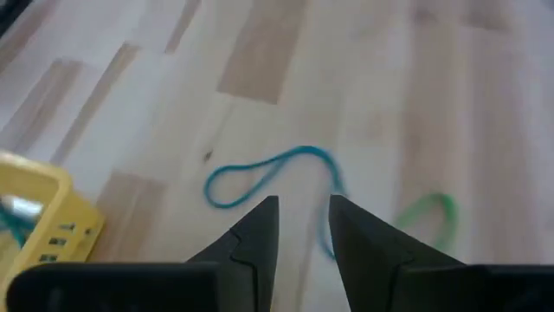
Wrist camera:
Laterally, the shallow yellow plastic bin near 33,181 lies away from the gripper tips by 123 millimeters to the left.
The shallow yellow plastic bin near 33,181 lies ahead of the gripper tips, along the gripper axis, by 20 millimeters.
